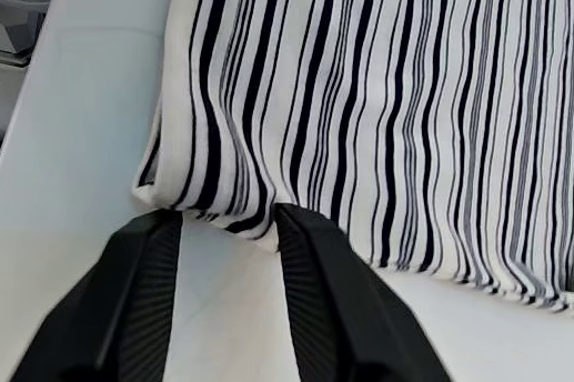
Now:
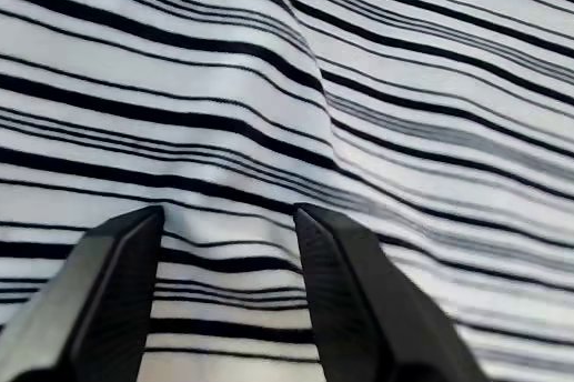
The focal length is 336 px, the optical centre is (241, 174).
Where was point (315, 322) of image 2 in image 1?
on the gripper
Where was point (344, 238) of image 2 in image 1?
on the gripper
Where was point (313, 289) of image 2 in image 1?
on the gripper
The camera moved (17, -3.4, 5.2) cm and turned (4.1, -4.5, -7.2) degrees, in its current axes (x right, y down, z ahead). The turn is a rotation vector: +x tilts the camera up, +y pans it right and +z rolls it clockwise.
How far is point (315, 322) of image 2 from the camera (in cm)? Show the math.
Match in image 1: it moves with the camera, so can't triangulate
Depth ≈ 8.2 cm
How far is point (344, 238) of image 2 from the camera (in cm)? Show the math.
Match in image 1: it moves with the camera, so can't triangulate
Depth ≈ 7.4 cm
